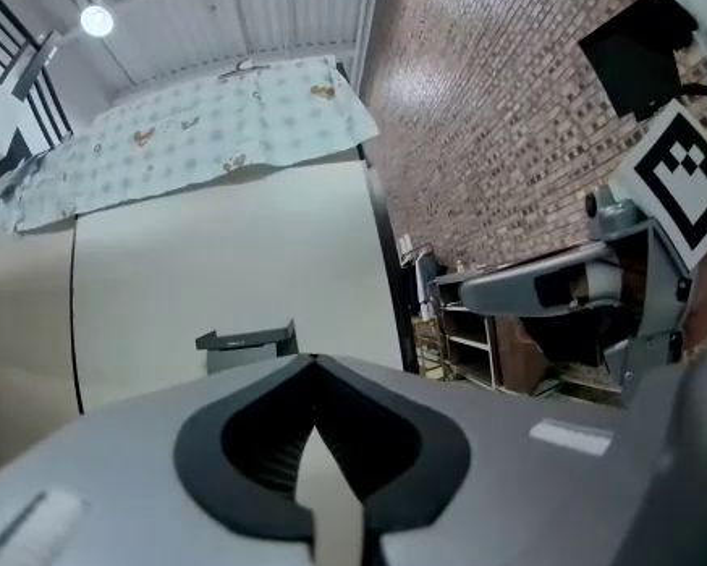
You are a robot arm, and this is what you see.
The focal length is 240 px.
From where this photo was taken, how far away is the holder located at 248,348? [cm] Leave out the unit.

40.2

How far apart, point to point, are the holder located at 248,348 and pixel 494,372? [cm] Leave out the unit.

192.8

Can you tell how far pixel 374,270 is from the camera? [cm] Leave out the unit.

54.4

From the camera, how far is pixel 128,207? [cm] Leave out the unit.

46.5

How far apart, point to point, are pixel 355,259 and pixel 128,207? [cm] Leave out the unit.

62.6

